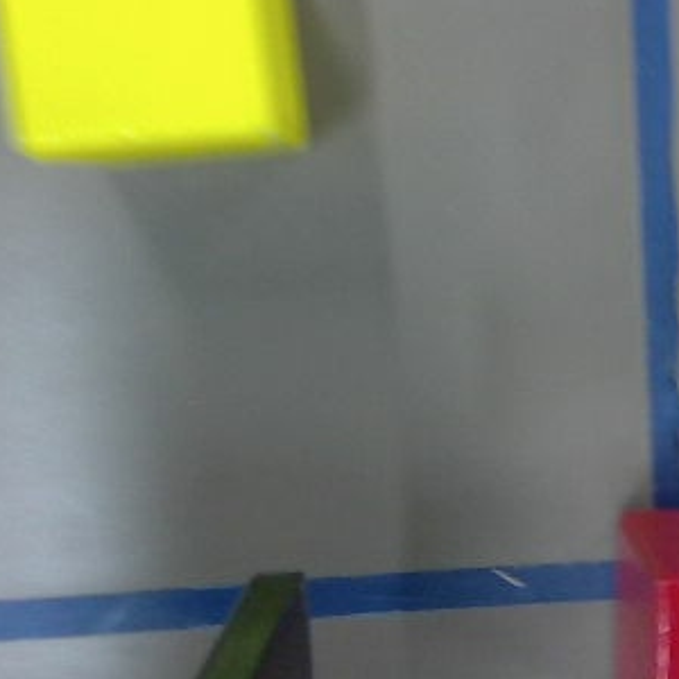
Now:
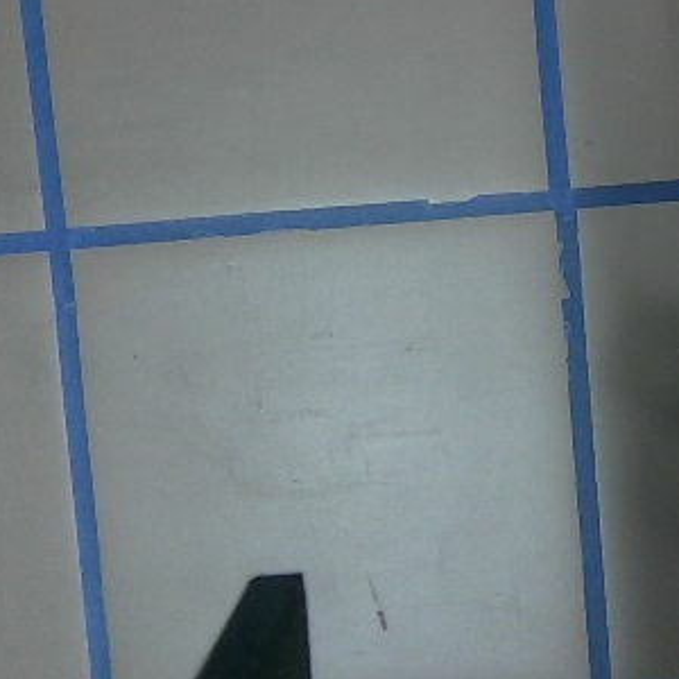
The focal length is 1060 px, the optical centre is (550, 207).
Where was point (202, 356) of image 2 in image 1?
out of view
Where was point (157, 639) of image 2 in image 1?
out of view
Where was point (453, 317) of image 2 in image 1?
out of view
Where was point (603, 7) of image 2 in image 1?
out of view
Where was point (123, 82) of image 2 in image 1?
out of view
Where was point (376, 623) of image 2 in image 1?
out of view
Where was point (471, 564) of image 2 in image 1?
out of view
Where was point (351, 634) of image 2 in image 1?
out of view
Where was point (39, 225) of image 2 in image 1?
out of view
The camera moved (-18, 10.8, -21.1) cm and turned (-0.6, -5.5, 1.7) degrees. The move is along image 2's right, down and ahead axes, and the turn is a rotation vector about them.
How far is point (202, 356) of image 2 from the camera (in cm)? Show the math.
Same point in image 1: out of view, so can't triangulate
Estimated depth ≈ 49.1 cm
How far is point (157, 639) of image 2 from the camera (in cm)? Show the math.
Same point in image 1: out of view, so can't triangulate
Estimated depth ≈ 50.7 cm
